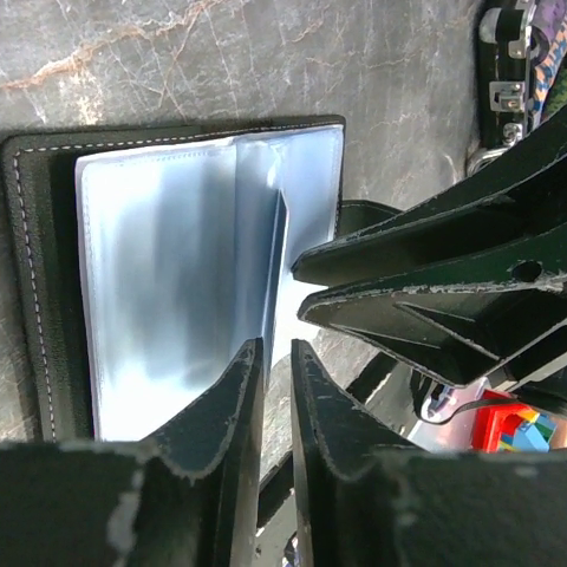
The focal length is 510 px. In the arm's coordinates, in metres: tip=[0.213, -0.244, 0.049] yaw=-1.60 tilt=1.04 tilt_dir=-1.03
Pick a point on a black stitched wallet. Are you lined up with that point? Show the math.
Black stitched wallet: pixel (40, 156)
Spot straight below the gripper: (190, 318)
Error right in the image: about -0.040 m
Error up in the image: about 0.057 m
Image right, in the arm's axes = (cos(yaw), sin(yaw)) = (cos(-1.60), sin(-1.60)) = (-0.029, -1.000)
Image up, in the arm's axes = (-sin(yaw), cos(yaw)) = (1.000, -0.029)
Move = error right * image right + error up * image up = -0.040 * (-0.029, -1.000) + 0.057 * (1.000, -0.029) = (0.058, 0.038) m
Target = tip + move = (0.213, -0.244) + (0.058, 0.038) = (0.271, -0.206) m
Length of the move = sqrt(0.058^2 + 0.038^2) = 0.069 m
Lined up (within 0.02 m)? 0.069 >= 0.02, so no
